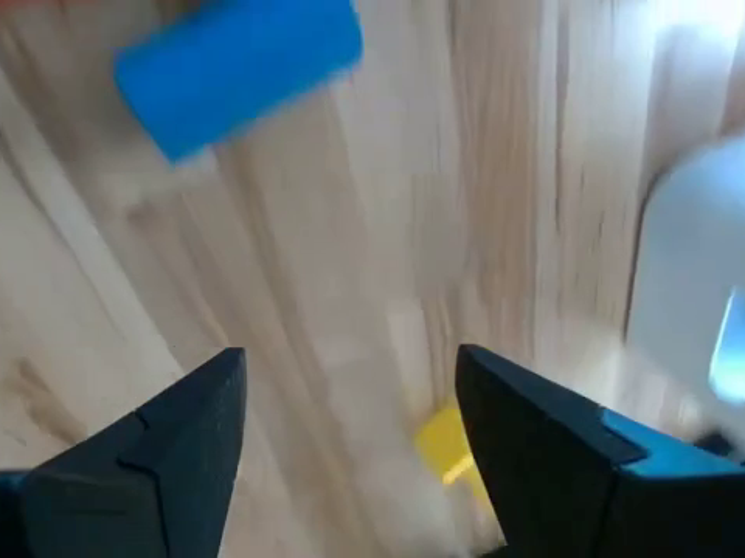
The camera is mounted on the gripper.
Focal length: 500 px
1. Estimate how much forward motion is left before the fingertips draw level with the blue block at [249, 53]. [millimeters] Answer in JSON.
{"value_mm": 44}
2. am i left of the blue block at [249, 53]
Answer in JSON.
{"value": false}
